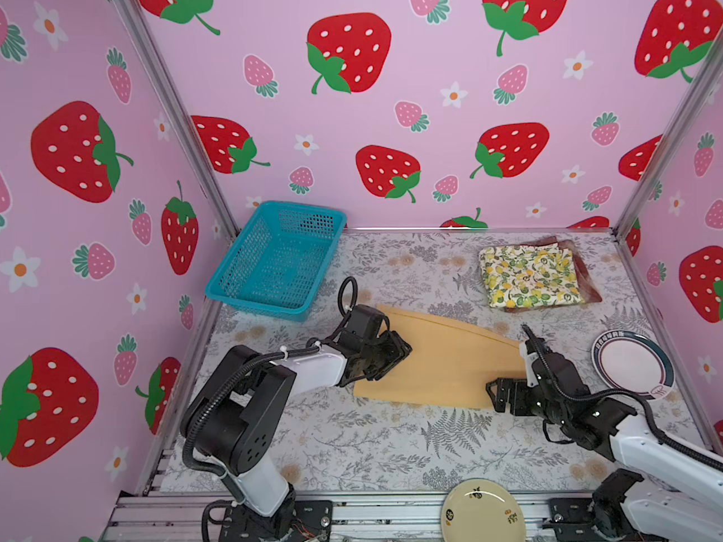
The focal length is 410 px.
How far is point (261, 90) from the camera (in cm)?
94.8
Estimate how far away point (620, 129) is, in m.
1.03
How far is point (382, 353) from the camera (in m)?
0.84
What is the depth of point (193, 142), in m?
1.01
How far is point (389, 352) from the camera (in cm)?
85.7
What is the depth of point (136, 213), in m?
0.83
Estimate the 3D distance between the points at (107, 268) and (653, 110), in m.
1.24
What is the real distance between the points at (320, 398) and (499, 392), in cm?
39.8
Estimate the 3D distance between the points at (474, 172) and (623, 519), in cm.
83.4
